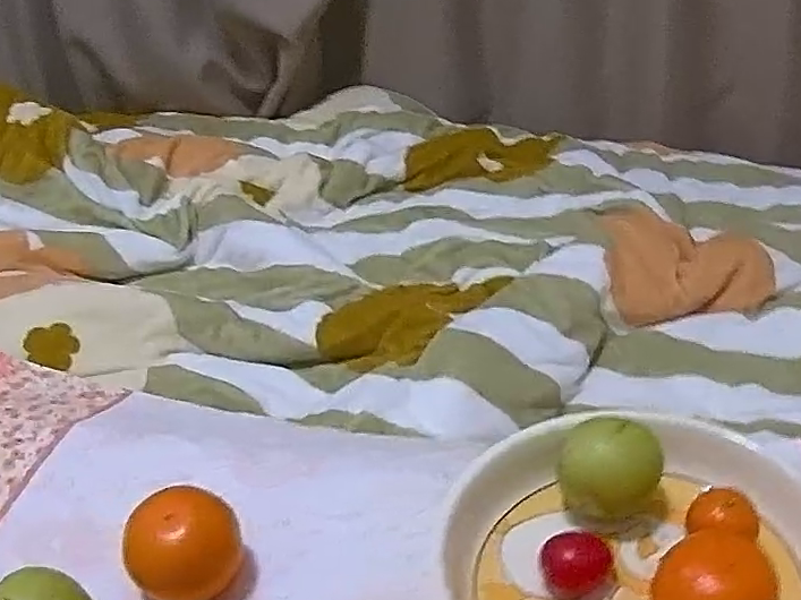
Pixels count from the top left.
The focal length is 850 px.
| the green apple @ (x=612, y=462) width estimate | 51 millimeters |
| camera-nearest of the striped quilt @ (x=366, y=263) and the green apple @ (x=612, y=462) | the green apple |
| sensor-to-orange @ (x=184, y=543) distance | 375 millimeters |
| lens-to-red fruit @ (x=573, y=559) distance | 374 millimeters |
